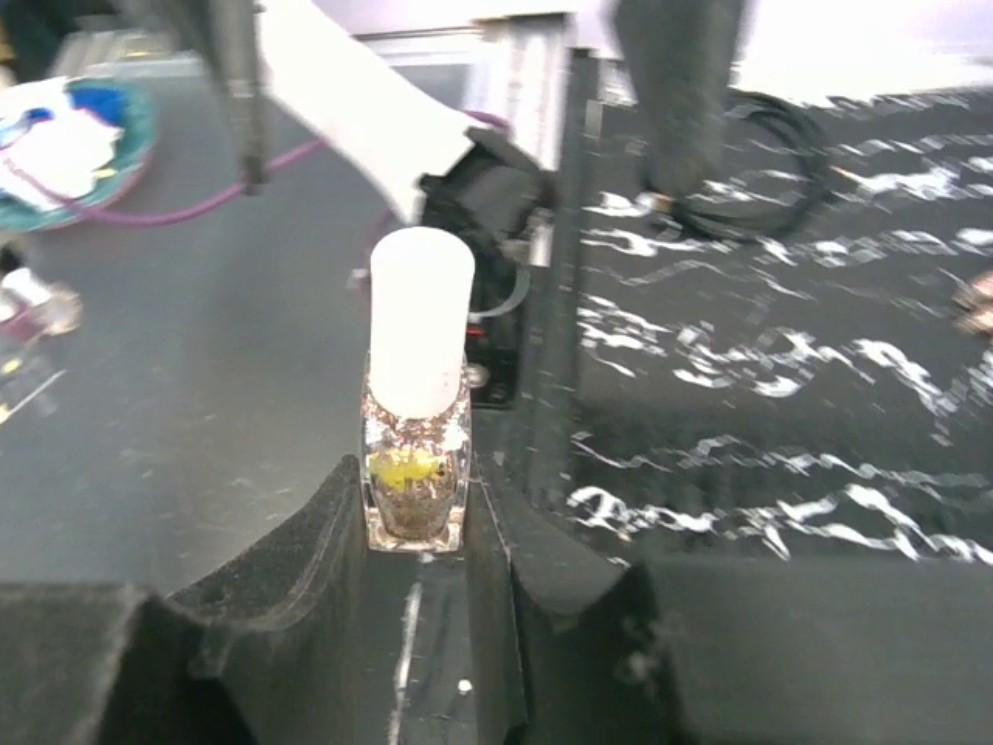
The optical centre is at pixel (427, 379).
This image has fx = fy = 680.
Give the position of the small bottle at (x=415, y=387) in the camera frame (x right, y down, z forward), in meters. -> (-0.002, 0.001, 0.115)
